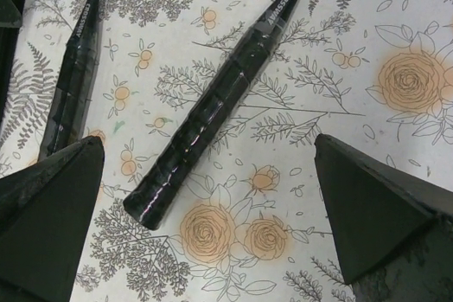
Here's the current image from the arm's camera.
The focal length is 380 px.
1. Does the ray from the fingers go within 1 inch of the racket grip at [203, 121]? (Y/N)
N
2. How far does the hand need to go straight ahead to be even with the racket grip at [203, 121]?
Along the gripper's pointing direction, the racket grip at [203, 121] lies ahead of the fingertips by 7.0 centimetres.
